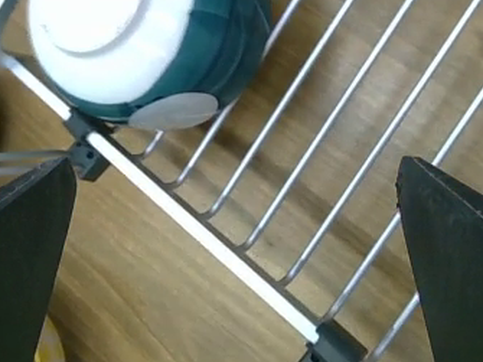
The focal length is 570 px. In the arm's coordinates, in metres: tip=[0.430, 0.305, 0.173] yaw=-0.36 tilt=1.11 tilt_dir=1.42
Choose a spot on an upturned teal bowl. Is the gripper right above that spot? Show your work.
Upturned teal bowl: pixel (144, 7)
Going straight down, the gripper lands at: (348, 187)
Error right in the picture ≈ -0.059 m
Error up in the picture ≈ 0.070 m
Picture right, in the arm's axes = (cos(yaw), sin(yaw)) = (cos(-0.36), sin(-0.36)) = (0.936, -0.352)
Picture up, in the arm's axes = (-sin(yaw), cos(yaw)) = (0.352, 0.936)
Move = error right · picture right + error up · picture up = -0.059 · (0.936, -0.352) + 0.070 · (0.352, 0.936) = (-0.031, 0.086) m
Target = tip + move = (0.430, 0.305) + (-0.031, 0.086) = (0.399, 0.391) m
Distance to move = √((-0.031)² + 0.086²) = 0.091 m
Lined up (within 0.02 m)? 0.091 ≥ 0.02, so no
